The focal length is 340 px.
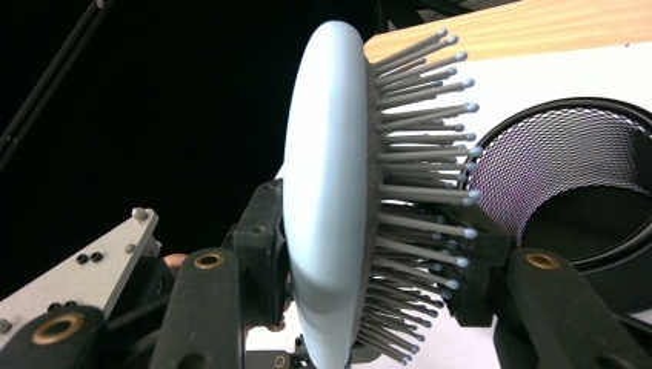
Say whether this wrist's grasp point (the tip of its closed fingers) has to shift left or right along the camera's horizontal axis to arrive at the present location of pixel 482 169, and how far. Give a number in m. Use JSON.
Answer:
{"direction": "right", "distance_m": 0.081}

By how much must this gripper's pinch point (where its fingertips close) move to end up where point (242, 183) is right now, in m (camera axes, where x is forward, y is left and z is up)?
(1.129, 0.317, 0.007)

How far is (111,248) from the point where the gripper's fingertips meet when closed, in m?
0.109

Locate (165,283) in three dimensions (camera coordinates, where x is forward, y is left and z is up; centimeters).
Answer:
(17.0, 8.2, -5.1)

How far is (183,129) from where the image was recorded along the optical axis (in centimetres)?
107.7

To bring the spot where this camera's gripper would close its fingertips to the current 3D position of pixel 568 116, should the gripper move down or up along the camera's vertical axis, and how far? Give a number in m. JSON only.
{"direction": "up", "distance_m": 0.041}

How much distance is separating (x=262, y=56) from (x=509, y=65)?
99.8 cm

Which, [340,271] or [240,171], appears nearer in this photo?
[340,271]

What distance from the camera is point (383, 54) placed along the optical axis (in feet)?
1.766

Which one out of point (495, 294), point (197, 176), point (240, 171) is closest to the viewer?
point (495, 294)

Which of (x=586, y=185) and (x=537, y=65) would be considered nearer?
(x=586, y=185)

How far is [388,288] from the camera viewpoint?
0.092 meters

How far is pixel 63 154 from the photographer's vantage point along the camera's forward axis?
2.987 feet

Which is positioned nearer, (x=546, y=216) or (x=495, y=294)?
(x=495, y=294)

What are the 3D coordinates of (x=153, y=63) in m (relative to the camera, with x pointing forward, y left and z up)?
(0.981, 0.509, 0.355)

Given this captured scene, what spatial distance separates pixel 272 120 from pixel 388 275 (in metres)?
1.217

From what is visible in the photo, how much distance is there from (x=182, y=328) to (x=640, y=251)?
0.513 feet

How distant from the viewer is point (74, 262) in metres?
0.143

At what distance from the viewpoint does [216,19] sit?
1.054 meters

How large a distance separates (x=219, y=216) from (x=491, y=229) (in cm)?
122.1

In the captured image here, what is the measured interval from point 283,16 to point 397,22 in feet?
1.731

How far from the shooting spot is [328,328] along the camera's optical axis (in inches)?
3.14

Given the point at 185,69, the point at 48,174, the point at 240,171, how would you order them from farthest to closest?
the point at 240,171
the point at 185,69
the point at 48,174

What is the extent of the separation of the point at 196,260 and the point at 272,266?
1.7 cm

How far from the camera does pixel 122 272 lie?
5.36 inches

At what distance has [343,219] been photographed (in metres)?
0.067

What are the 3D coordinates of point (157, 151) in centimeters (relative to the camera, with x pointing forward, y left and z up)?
(104.9, 52.8, 10.2)
